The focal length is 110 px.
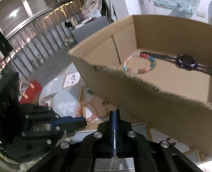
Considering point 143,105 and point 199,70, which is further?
point 199,70

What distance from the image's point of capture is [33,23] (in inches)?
63.61

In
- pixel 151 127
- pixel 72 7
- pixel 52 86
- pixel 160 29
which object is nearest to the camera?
pixel 151 127

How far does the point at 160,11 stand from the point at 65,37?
85.86 inches

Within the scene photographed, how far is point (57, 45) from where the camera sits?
87.26 inches

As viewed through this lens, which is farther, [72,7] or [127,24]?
[72,7]

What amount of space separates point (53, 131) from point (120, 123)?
4.22 inches

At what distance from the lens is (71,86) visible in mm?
298

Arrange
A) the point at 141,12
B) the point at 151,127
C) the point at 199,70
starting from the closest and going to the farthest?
1. the point at 151,127
2. the point at 199,70
3. the point at 141,12

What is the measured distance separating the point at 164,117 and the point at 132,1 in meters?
2.09

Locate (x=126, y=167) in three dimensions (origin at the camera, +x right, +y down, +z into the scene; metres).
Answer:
(0.028, 0.123, 0.124)

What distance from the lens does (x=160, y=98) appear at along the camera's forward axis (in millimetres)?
81

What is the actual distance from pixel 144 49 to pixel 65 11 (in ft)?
8.54

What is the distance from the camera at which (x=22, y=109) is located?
0.16 m

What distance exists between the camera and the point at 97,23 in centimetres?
139.3

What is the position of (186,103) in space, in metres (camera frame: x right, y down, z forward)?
(0.058, 0.013, 0.061)

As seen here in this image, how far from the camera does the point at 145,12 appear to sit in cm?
156.8

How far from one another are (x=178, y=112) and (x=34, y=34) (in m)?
2.61

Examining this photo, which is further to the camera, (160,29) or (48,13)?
(48,13)

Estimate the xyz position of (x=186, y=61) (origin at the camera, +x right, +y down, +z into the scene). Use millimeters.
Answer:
(191, -60, 196)

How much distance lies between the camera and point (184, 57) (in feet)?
0.68

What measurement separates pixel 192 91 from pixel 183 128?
0.12 metres

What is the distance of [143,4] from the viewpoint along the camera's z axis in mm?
1468
